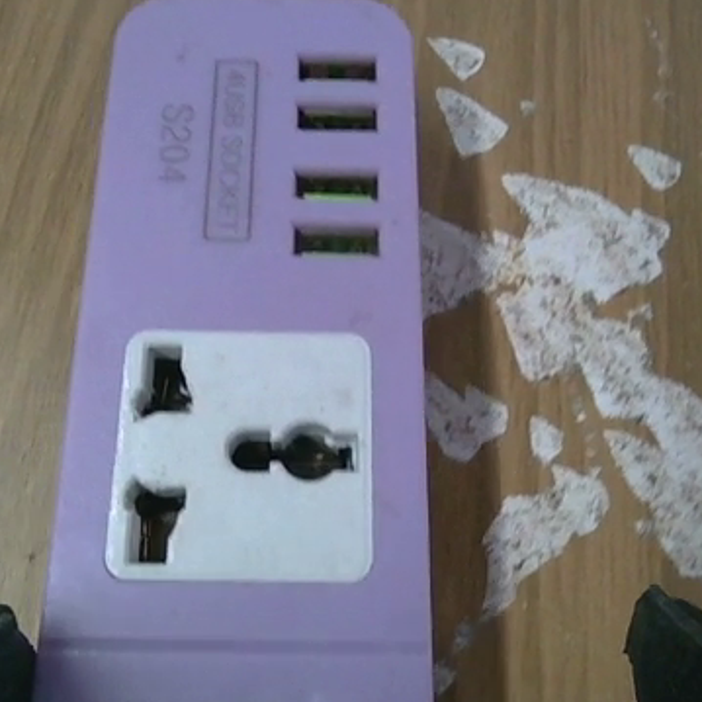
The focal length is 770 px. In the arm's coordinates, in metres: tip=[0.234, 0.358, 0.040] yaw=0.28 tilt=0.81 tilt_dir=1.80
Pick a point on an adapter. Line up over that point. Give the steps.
Adapter: pixel (235, 693)
Going straight down, the gripper lands at: (335, 645)
Error right in the picture ≈ -0.012 m
Error up in the picture ≈ -0.005 m
Picture right, in the arm's axes = (cos(yaw), sin(yaw)) = (cos(0.28), sin(0.28)) = (0.961, 0.276)
Picture up, in the arm's axes = (-sin(yaw), cos(yaw)) = (-0.276, 0.961)
Move = error right × picture right + error up × picture up = -0.012 × (0.961, 0.276) + (-0.005) × (-0.276, 0.961) = (-0.010, -0.008) m
New position = tip + move = (0.234, 0.358) + (-0.010, -0.008) = (0.224, 0.350) m
Length of the move = √((-0.010)² + (-0.008)²) = 0.013 m
Lined up before the move (within 0.02 m)? 0.013 < 0.02, so yes
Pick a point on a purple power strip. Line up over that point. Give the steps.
Purple power strip: pixel (200, 208)
Going straight down, the gripper lands at: (335, 645)
Error right in the picture ≈ -0.019 m
Error up in the picture ≈ 0.062 m
Picture right, in the arm's axes = (cos(yaw), sin(yaw)) = (cos(0.28), sin(0.28)) = (0.961, 0.276)
Picture up, in the arm's axes = (-sin(yaw), cos(yaw)) = (-0.276, 0.961)
Move = error right × picture right + error up × picture up = -0.019 × (0.961, 0.276) + 0.062 × (-0.276, 0.961) = (-0.035, 0.054) m
New position = tip + move = (0.234, 0.358) + (-0.035, 0.054) = (0.199, 0.412) m
Length of the move = √((-0.035)² + 0.054²) = 0.064 m
Lined up before the move (within 0.02 m)? 0.064 ≥ 0.02, so no
